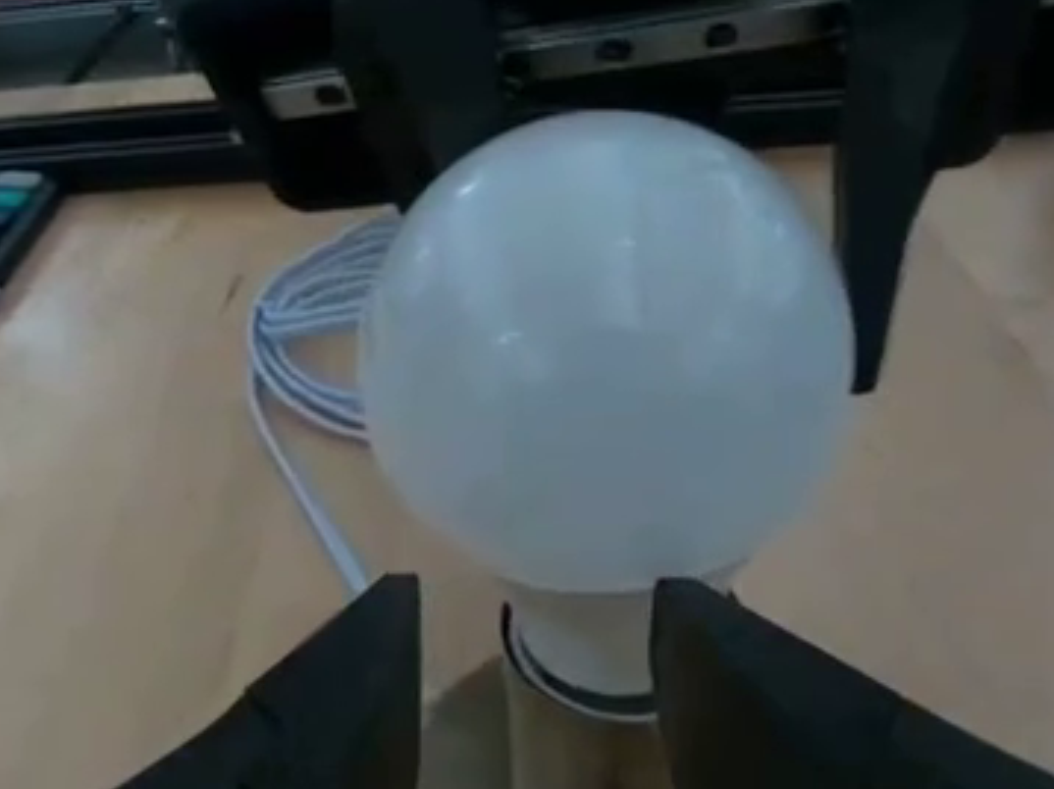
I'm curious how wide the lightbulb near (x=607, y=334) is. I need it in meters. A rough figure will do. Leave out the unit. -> 0.05
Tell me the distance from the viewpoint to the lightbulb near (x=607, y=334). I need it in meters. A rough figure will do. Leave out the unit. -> 0.10
